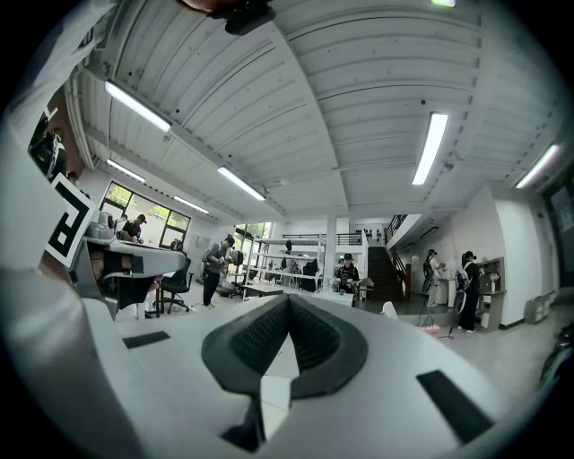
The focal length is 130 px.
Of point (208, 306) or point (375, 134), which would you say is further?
point (208, 306)

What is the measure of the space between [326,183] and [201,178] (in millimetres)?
3058

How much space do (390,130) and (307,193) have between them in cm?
211.8

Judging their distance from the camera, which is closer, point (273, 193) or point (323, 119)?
point (323, 119)

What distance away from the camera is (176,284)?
2.04 m

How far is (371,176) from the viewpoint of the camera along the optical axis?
2.25 meters

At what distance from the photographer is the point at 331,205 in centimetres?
357.7

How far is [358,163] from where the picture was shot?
2.02m

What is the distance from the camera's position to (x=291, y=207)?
402.4 cm

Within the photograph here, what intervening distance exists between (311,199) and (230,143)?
2.23 meters

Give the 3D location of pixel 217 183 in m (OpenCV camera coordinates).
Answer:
(-1.841, -1.151, 3.170)

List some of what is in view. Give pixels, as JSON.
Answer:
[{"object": "dark staircase", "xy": [396, 260]}]

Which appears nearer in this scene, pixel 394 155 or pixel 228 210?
pixel 394 155

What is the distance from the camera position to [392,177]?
213.9cm

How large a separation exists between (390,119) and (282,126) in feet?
4.70

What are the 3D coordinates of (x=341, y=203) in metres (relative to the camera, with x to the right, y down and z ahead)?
(1.353, -0.641, 3.337)

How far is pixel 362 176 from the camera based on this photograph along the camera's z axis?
2.31 meters

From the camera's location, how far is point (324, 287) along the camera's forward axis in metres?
2.94
